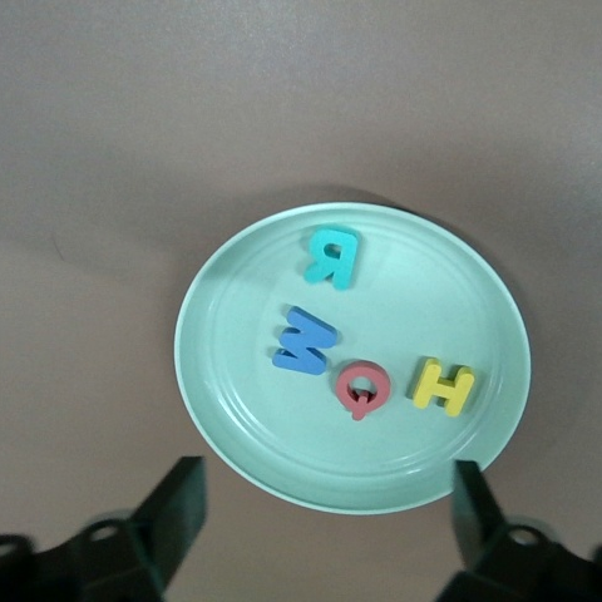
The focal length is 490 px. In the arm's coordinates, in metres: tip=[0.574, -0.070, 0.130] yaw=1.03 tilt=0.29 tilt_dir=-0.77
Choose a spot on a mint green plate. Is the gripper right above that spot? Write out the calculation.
Mint green plate: pixel (424, 297)
Where the gripper would land: (356, 329)
Gap right in the image ≈ 0.039 m
Gap up in the image ≈ 0.021 m
Image right, in the arm's axes = (cos(yaw), sin(yaw)) = (cos(1.03), sin(1.03)) = (0.515, 0.857)
Image up, in the arm's axes = (-sin(yaw), cos(yaw)) = (-0.857, 0.515)
Move = gap right × image right + gap up × image up = 0.039 × (0.515, 0.857) + 0.021 × (-0.857, 0.515) = (0.002, 0.044) m
Goal = tip + move = (0.574, -0.070) + (0.002, 0.044) = (0.576, -0.026) m
Distance to move = √(0.002² + 0.044²) = 0.044 m
Lined up (within 0.02 m)? 0.044 ≥ 0.02, so no
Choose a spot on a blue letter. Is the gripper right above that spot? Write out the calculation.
Blue letter: pixel (312, 335)
Where the gripper would land: (356, 329)
Gap right in the image ≈ -0.026 m
Gap up in the image ≈ 0.000 m
Image right, in the arm's axes = (cos(yaw), sin(yaw)) = (cos(1.03), sin(1.03)) = (0.515, 0.857)
Image up, in the arm's axes = (-sin(yaw), cos(yaw)) = (-0.857, 0.515)
Move = gap right × image right + gap up × image up = -0.026 × (0.515, 0.857) + 0.000 × (-0.857, 0.515) = (-0.013, -0.022) m
Goal = tip + move = (0.574, -0.070) + (-0.013, -0.022) = (0.561, -0.092) m
Distance to move = √((-0.013)² + (-0.022)²) = 0.026 m
Lined up (within 0.02 m)? 0.026 ≥ 0.02, so no
